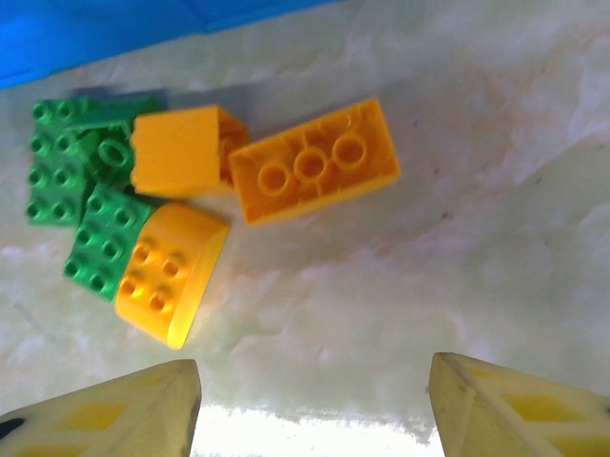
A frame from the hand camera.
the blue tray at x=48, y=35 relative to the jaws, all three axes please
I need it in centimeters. left 10.8, up 8.1, forward 10.0
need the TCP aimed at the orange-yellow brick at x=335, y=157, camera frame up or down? up
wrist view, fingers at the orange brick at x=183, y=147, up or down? up
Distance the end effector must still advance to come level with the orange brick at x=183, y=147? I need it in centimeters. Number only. 8.0
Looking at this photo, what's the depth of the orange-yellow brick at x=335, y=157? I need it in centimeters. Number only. 14.5
